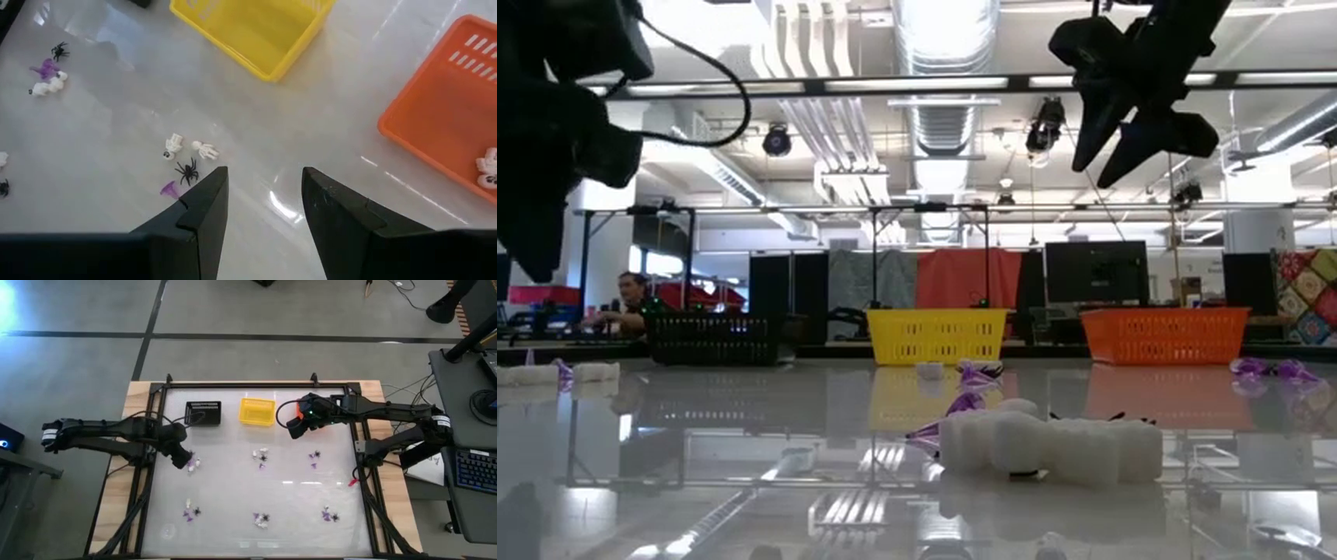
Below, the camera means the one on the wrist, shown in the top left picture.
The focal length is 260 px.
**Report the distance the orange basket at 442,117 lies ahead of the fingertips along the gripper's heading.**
13.7 cm more.

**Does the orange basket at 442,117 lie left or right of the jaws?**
Right, I think.

